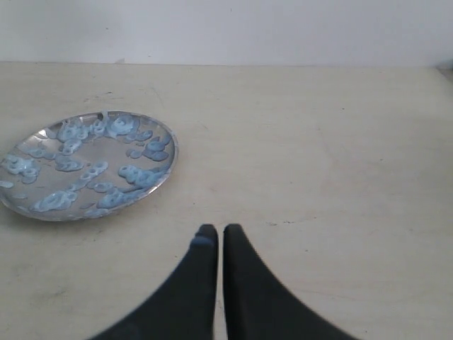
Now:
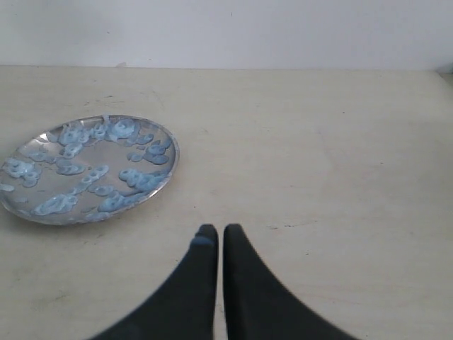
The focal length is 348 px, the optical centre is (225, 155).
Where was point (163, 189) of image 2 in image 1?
[163, 185]
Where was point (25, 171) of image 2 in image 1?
[24, 167]
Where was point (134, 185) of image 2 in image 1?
[134, 182]
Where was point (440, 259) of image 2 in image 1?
[439, 255]
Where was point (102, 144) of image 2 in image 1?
[101, 140]
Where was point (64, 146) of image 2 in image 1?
[62, 143]
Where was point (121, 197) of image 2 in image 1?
[120, 194]
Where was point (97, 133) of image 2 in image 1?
[96, 129]
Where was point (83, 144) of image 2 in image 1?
[82, 141]
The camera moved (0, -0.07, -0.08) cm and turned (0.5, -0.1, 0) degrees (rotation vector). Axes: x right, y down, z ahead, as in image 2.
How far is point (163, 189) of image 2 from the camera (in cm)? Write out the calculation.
Match in image 1: (163, 185)
Lens distortion: small
Without the rotation = (163, 185) rotated by (-0.5, 0.1, 0) degrees = (164, 188)
Disparity in x = 164 - 163 = 1 px, too small to triangulate
Depth by eye ~ 38.7 cm
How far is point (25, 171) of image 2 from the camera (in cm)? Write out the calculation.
Match in image 1: (24, 167)
Lens distortion: small
Without the rotation = (24, 167) rotated by (-0.5, 0.1, 0) degrees = (25, 170)
Disparity in y = 170 - 171 = -1 px, too small to triangulate
Depth by eye ~ 41.4 cm
